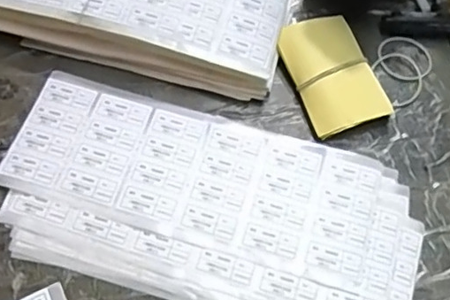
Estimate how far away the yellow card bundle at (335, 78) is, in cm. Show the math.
Opposite edges: (308, 19), (357, 127)
Real size ≈ 9.1 cm
Size in the image = √((357 − 308)² + (127 − 19)²) = 119 px
Focal length ≈ 590 px
Distance from the camera = focal length × real size / size in the image = 590 × 9.1 / 119 = 45.1 cm
